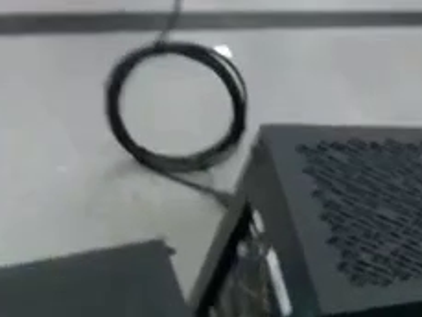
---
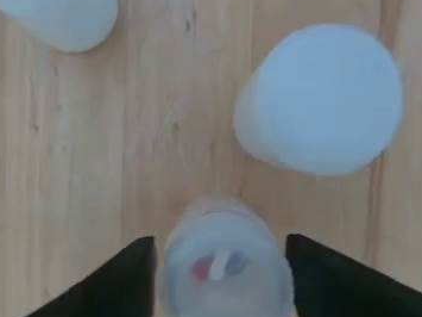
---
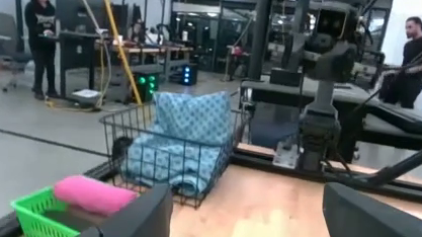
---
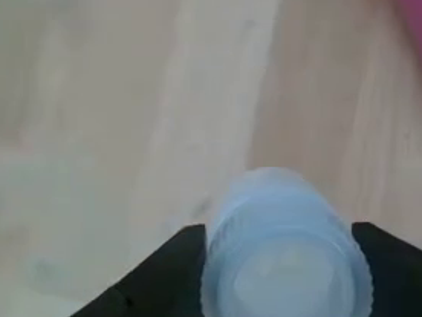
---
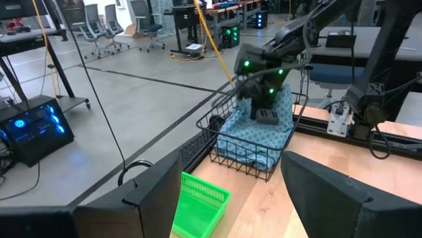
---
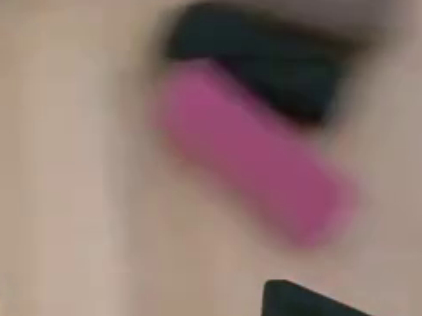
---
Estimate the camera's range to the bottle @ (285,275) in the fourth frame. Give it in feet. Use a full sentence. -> Measured from the camera, the bottle @ (285,275) in the fourth frame is 0.3 feet away.
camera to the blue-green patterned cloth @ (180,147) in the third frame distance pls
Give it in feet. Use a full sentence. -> The camera sees the blue-green patterned cloth @ (180,147) in the third frame at a depth of 2.1 feet.
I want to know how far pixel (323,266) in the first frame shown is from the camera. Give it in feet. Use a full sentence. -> Measured from the camera, pixel (323,266) in the first frame shown is 1.9 feet away.
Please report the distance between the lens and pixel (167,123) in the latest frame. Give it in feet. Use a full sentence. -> In camera coordinates, pixel (167,123) in the latest frame has a depth of 1.0 feet.
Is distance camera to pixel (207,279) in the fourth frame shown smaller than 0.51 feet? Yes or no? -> yes
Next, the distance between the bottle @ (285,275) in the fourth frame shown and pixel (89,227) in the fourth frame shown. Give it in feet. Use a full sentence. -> The distance from the bottle @ (285,275) in the fourth frame shown to pixel (89,227) in the fourth frame shown is 0.6 feet.
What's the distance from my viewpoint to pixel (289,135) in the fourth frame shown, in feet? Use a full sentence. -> The depth at pixel (289,135) in the fourth frame shown is 0.8 feet.
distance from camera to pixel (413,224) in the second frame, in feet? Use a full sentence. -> The estimated depth of pixel (413,224) in the second frame from the camera is 0.5 feet.
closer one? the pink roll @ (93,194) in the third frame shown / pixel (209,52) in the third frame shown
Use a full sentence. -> Of the pink roll @ (93,194) in the third frame shown and pixel (209,52) in the third frame shown, the one in front from the camera's view is the pink roll @ (93,194) in the third frame shown.
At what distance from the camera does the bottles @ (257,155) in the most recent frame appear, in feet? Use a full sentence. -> The camera sees the bottles @ (257,155) in the most recent frame at a depth of 0.9 feet.
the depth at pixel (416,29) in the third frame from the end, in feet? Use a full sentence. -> Pixel (416,29) in the third frame from the end is at a depth of 0.7 feet.
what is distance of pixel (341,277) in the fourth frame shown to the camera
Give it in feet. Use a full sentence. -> Pixel (341,277) in the fourth frame shown appears at a camera distance of 0.3 feet.
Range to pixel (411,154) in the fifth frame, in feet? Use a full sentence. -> The distance between the lens and pixel (411,154) in the fifth frame is 1.8 feet.
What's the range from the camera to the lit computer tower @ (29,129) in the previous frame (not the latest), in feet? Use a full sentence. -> The estimated depth of the lit computer tower @ (29,129) in the previous frame (not the latest) from the camera is 6.3 feet.
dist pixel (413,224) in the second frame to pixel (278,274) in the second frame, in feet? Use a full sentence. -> Pixel (278,274) in the second frame lies at a distance from pixel (413,224) in the second frame of about 0.3 feet.
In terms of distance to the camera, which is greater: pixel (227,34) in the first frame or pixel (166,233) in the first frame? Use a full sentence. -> From the camera's viewpoint, the farther of pixel (227,34) in the first frame and pixel (166,233) in the first frame is pixel (227,34) in the first frame.
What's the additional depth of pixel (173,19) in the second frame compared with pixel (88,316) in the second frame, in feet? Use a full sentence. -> The distance from the camera to pixel (173,19) in the second frame exceeds that to pixel (88,316) in the second frame by 0.3 feet.
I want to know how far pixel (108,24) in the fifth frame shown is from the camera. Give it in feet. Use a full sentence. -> From where the picture was taken, pixel (108,24) in the fifth frame shown is about 16.9 feet away.
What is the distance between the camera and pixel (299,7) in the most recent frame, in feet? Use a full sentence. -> Pixel (299,7) in the most recent frame appears at a camera distance of 1.1 feet.
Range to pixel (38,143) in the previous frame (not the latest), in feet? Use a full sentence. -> The estimated depth of pixel (38,143) in the previous frame (not the latest) from the camera is 6.5 feet.
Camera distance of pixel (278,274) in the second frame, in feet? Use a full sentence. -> The distance from the camera to pixel (278,274) in the second frame comes out to 0.3 feet.
